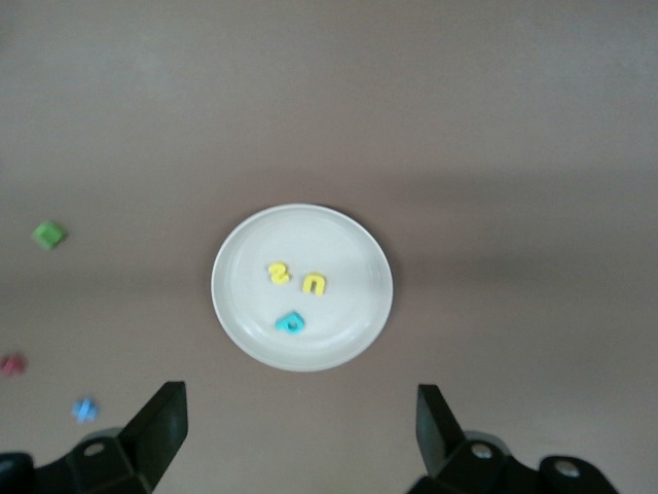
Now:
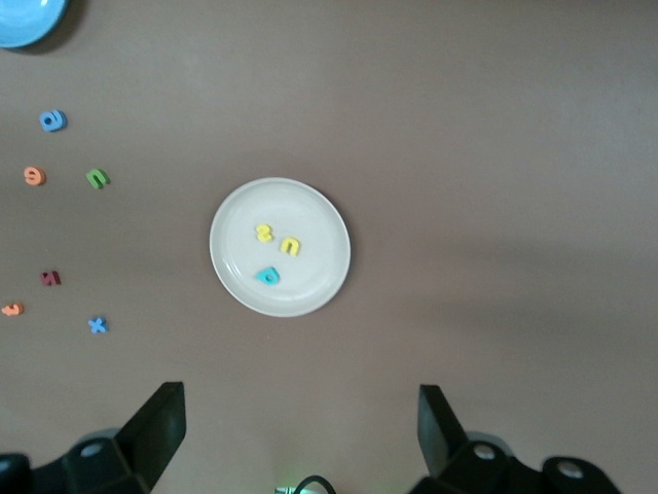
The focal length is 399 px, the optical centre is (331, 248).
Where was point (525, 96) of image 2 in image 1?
[596, 54]
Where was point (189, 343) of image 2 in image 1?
[203, 412]
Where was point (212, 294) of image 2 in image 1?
[223, 354]
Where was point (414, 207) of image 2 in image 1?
[464, 214]
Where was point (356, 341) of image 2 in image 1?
[406, 380]
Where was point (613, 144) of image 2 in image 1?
out of view
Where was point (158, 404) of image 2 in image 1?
on the gripper
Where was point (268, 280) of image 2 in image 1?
[292, 328]
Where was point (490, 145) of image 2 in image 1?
[554, 124]
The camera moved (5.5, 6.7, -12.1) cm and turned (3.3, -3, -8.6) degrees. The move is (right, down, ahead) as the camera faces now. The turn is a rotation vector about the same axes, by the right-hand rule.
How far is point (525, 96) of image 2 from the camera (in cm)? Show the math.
In image 1: (596, 54)
Lens distortion: small
Without the rotation = (596, 54) rotated by (-3.3, 3, 8.6) degrees = (646, 118)
Disparity in x = 646 - 525 = 121 px
Pixels from centre = 646 - 331 = 315 px
Depth = (focal length * move right - pixels from centre * move ahead) / disparity = (399 * 5.5 - 315 * (-12.1)) / 121 = (2194.5 - (-3811.5)) / 121 = 6006 / 121 = 49.6 cm
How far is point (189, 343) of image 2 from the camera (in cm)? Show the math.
In image 1: (203, 412)
Lens distortion: small
Without the rotation = (203, 412) rotated by (-3.3, 3, 8.6) degrees = (198, 417)
Disparity in y = 417 - 343 = 74 px
Pixels from centre = 417 - 248 = 169 px
Depth = (focal length * move down - pixels from centre * move ahead) / disparity = (399 * 6.7 - 169 * (-12.1)) / 74 = (2673.3 - (-2044.9)) / 74 = 4718.2 / 74 = 63.8 cm
